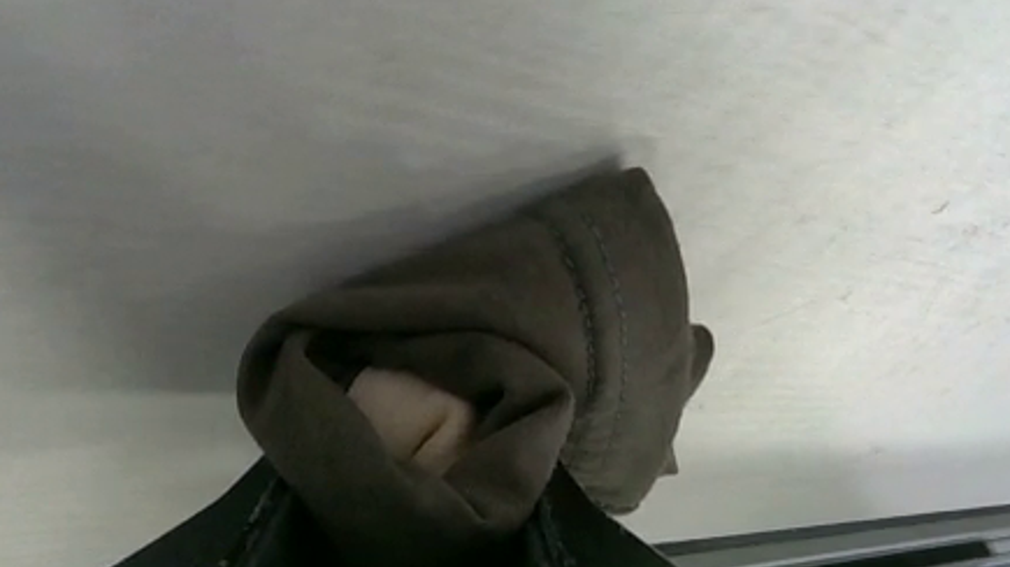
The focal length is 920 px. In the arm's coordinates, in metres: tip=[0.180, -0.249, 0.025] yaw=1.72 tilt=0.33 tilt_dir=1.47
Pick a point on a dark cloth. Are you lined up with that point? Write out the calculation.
Dark cloth: pixel (546, 314)
Where the gripper would land: (422, 440)
Error right in the picture ≈ 0.017 m
Error up in the picture ≈ 0.033 m
Picture right, in the arm's axes = (cos(yaw), sin(yaw)) = (cos(1.72), sin(1.72)) = (-0.149, 0.989)
Picture up, in the arm's axes = (-sin(yaw), cos(yaw)) = (-0.989, -0.149)
Move = error right × picture right + error up × picture up = 0.017 × (-0.149, 0.989) + 0.033 × (-0.989, -0.149) = (-0.035, 0.012) m
New position = tip + move = (0.180, -0.249) + (-0.035, 0.012) = (0.145, -0.237) m
Distance to move = √((-0.035)² + 0.012²) = 0.037 m
Lined up (within 0.02 m)? 0.037 ≥ 0.02, so no
